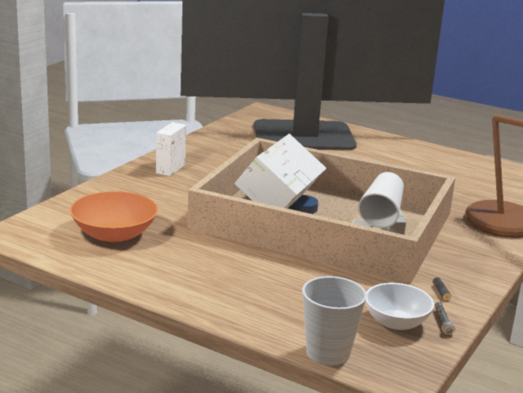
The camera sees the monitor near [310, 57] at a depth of 1.95 m.
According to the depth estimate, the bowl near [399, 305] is 1.37 m from the camera.
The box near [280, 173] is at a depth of 1.55 m.
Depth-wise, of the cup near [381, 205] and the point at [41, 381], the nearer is the cup near [381, 205].
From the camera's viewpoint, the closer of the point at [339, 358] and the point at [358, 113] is the point at [339, 358].
